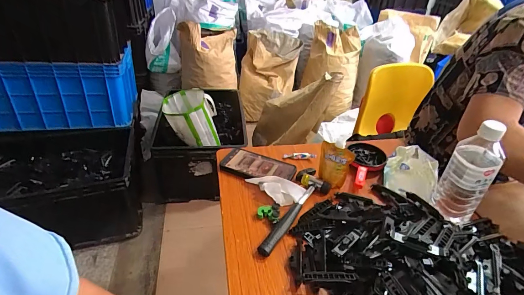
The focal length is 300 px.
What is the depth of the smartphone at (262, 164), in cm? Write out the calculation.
Edges: (223, 157), (293, 178)
True span across the view: about 16.0 cm
Span in the image = sqrt((293 - 223)^2 + (178 - 157)^2) = 73 px
Depth = focal length * true span / span in the image = 300 * 16.0 / 73 = 65.8 cm
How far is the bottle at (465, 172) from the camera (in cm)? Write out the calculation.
Edges: (499, 121), (444, 218)
True span across the view: about 19.3 cm
Span in the image = sqrt((499 - 444)^2 + (218 - 121)^2) = 112 px
Depth = focal length * true span / span in the image = 300 * 19.3 / 112 = 51.7 cm
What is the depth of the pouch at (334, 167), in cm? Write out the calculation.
Edges: (347, 149), (331, 188)
True span across the view: about 8.8 cm
Span in the image = sqrt((347 - 331)^2 + (188 - 149)^2) = 42 px
Depth = focal length * true span / span in the image = 300 * 8.8 / 42 = 62.9 cm
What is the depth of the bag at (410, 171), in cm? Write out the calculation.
Edges: (384, 167), (437, 181)
True span across the view: about 11.8 cm
Span in the image = sqrt((437 - 384)^2 + (181 - 167)^2) = 55 px
Depth = focal length * true span / span in the image = 300 * 11.8 / 55 = 64.4 cm
